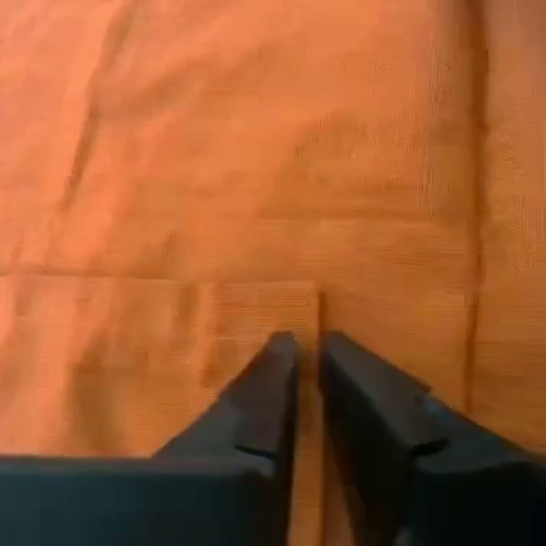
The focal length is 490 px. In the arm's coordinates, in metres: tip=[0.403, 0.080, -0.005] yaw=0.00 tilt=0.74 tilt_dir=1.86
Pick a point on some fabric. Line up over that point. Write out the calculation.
Fabric: pixel (131, 182)
Where the gripper would land: (307, 363)
Error right in the picture: about -0.046 m
Error up in the picture: about 0.050 m
Picture right, in the arm's axes = (cos(yaw), sin(yaw)) = (cos(0.00), sin(0.00)) = (1.000, 0.000)
Picture up, in the arm's axes = (-sin(yaw), cos(yaw)) = (0.000, 1.000)
Move = error right * picture right + error up * picture up = -0.046 * (1.000, 0.000) + 0.050 * (0.000, 1.000) = (-0.046, 0.050) m
Goal = tip + move = (0.403, 0.080) + (-0.046, 0.050) = (0.357, 0.130) m
Distance to move = sqrt((-0.046)^2 + 0.050^2) = 0.068 m
Lined up before the move (within 0.02 m)? 0.068 >= 0.02, so no
